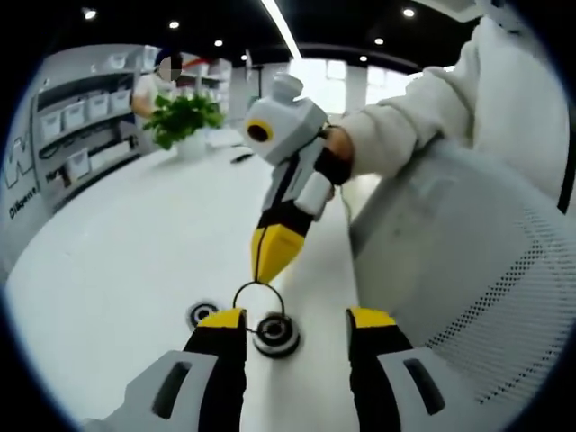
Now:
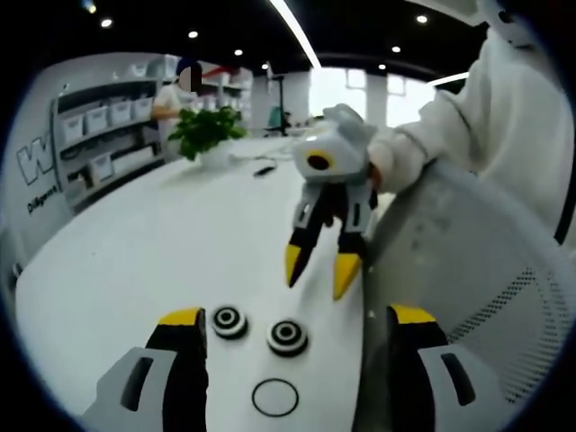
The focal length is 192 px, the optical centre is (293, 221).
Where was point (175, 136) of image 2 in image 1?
[151, 125]
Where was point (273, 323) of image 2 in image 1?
[258, 320]
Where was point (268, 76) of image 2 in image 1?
[247, 65]
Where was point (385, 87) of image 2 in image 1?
[365, 79]
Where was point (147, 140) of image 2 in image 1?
[124, 135]
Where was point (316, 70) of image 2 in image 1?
[296, 61]
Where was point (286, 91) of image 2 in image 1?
[265, 81]
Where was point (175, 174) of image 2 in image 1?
[152, 165]
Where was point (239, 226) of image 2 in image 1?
[216, 214]
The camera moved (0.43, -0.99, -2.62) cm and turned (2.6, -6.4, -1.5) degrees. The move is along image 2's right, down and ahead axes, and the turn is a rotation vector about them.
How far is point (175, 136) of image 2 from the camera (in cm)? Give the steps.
In image 1: (151, 125)
Lens distortion: too large to triangulate
Depth by eye ≈ 64.4 cm
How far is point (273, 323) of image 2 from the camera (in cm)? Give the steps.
In image 1: (258, 320)
Lens distortion: too large to triangulate
Depth by eye ≈ 18.3 cm
